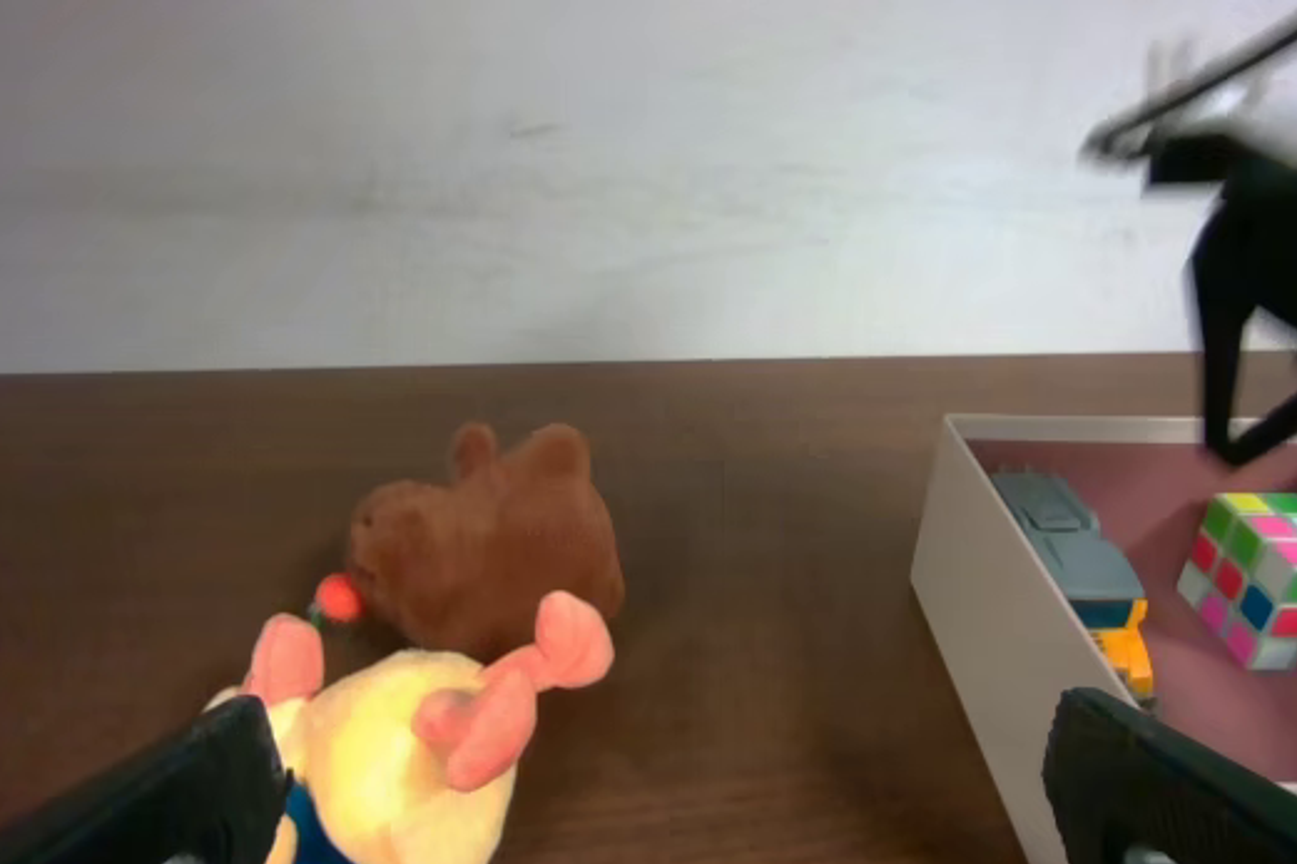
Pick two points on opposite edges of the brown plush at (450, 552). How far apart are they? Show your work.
True size ~ 11.3 cm
Endpoints: (353, 587), (602, 498)
Apparent size = sqrt((602 - 353)**2 + (587 - 498)**2) = 264 px
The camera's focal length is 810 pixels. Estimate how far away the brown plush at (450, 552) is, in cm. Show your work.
Depth = focal length * true size / apparent size = 810 * 11.3 / 264 = 34.7 cm
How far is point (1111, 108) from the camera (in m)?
0.572
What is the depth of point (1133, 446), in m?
0.358
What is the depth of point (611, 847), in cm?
27.2
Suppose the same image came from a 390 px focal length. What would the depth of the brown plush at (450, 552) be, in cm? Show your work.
Depth = focal length * true size / apparent size = 390 * 11.3 / 264 = 16.7 cm
